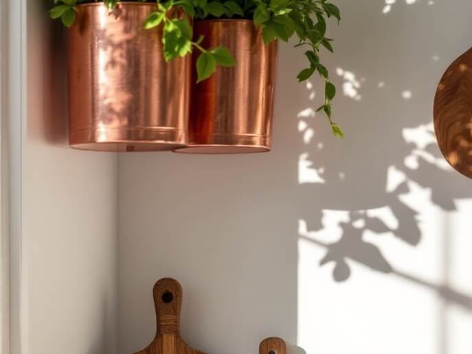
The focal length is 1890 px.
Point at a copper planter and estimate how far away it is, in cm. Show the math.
Pixel: (125, 82)
Edge pixels: (97, 3), (146, 150)
Size in the image = sqrt((146 - 97)^2 + (150 - 3)^2) = 155 px
Actual size: about 15.6 cm
Distance from the camera = focal length * actual size / size in the image = 1890 * 15.6 / 155 = 190.2 cm
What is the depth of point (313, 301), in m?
2.117
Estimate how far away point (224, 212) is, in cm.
213.4
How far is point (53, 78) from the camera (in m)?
1.970
